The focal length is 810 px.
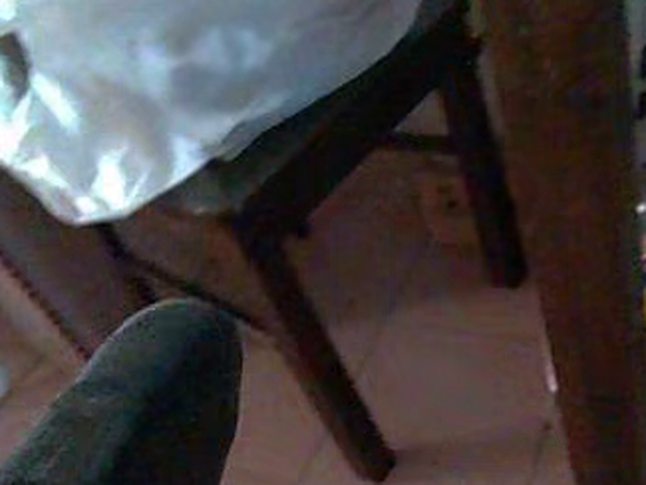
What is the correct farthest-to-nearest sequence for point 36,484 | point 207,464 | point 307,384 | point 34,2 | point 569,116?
point 307,384 > point 34,2 > point 569,116 > point 207,464 > point 36,484

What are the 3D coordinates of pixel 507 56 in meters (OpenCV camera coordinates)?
(0.097, -0.097, 0.419)

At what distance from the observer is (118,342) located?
0.290 ft

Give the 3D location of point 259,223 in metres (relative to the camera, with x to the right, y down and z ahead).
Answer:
(-0.052, -0.015, 0.703)

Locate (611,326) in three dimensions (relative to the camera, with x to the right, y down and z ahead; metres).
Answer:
(0.196, 0.057, 0.524)

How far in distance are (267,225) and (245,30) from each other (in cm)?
16.2

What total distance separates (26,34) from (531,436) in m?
0.65

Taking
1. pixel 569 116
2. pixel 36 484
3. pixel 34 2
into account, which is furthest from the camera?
pixel 34 2

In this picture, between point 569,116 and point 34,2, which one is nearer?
point 569,116

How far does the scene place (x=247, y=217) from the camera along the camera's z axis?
693 mm

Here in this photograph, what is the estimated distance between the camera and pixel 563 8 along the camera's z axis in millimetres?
385

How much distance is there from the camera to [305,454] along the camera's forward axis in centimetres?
99.7

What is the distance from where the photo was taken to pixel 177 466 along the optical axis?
0.08 m

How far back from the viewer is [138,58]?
0.68 metres

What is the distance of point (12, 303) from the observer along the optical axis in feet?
3.76

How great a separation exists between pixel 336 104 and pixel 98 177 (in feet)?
0.71

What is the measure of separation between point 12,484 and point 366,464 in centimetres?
88.0

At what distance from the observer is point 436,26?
2.731 ft

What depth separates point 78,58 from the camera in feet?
2.22

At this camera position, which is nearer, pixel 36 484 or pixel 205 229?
pixel 36 484

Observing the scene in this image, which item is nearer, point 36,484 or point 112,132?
point 36,484

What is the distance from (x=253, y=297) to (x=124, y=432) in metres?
0.69

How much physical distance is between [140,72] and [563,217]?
0.38m
